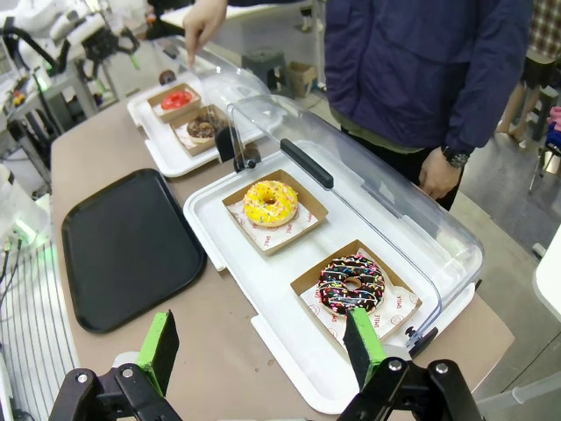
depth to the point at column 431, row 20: 40.2 centimetres
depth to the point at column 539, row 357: 98.8 centimetres
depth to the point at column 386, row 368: 9.8 centimetres
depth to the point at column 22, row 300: 64.5 centimetres
